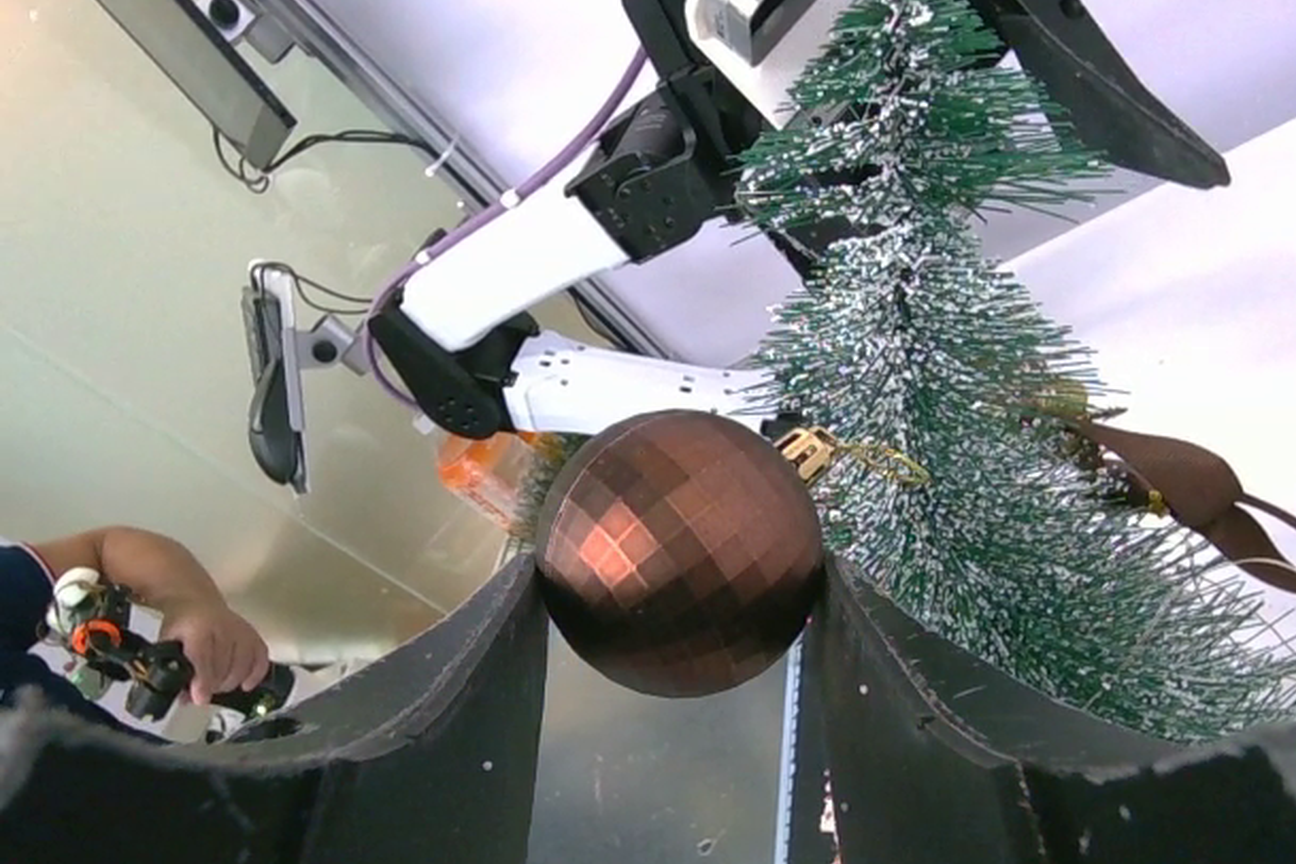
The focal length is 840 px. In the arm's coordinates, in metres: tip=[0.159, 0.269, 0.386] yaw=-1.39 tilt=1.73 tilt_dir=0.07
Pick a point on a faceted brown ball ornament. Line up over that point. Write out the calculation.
Faceted brown ball ornament: at (677, 552)
Spot straight below the gripper: (683, 565)
Gap right in the image ≈ 0.011 m
Gap up in the image ≈ -0.014 m
Image right, in the arm's axes = (cos(yaw), sin(yaw)) = (cos(-1.39), sin(-1.39)) = (0.180, -0.984)
Image up, in the arm's axes = (-sin(yaw), cos(yaw)) = (0.984, 0.180)
Move = gap right × image right + gap up × image up = 0.011 × (0.180, -0.984) + (-0.014) × (0.984, 0.180) = (-0.012, -0.013) m
New position = tip + move = (0.159, 0.269) + (-0.012, -0.013) = (0.147, 0.256) m
Distance to move = √((-0.012)² + (-0.013)²) = 0.018 m
Lined up to begin with (within 0.02 m)? 0.018 < 0.02, so yes
